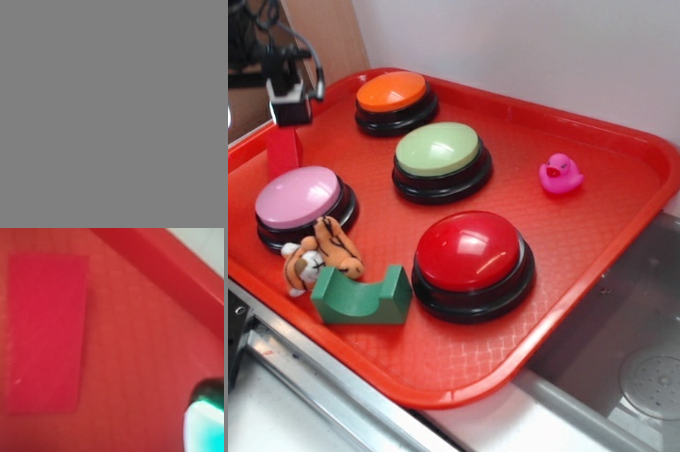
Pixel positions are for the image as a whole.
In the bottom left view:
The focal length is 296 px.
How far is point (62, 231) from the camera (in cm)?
13.5
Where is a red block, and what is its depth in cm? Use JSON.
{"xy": [46, 332], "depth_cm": 12.3}
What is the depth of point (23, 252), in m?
0.130
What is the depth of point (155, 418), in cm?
13.2
